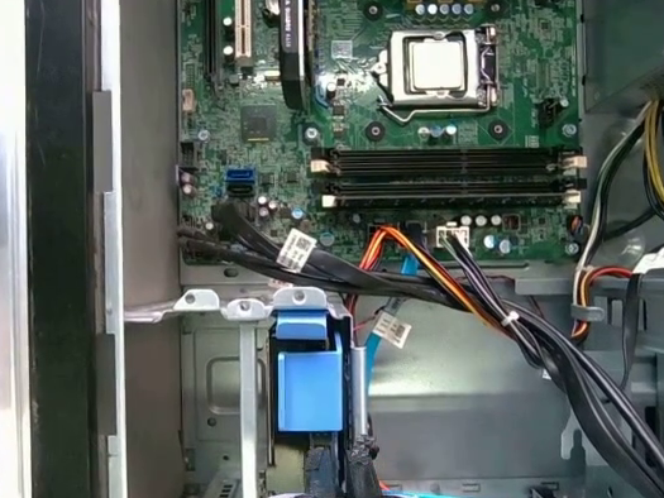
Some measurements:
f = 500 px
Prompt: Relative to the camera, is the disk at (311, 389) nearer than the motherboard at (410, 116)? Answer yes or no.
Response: yes

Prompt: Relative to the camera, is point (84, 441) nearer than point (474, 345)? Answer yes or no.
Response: yes

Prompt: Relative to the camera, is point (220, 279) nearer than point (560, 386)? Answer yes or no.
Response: no

